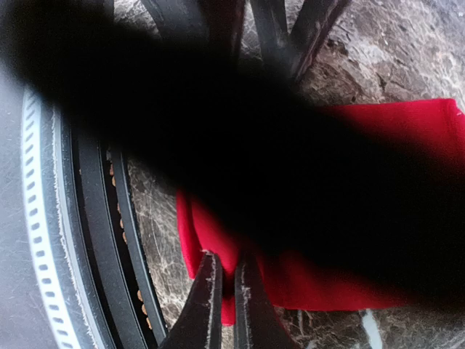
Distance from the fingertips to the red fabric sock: 3.7 in.
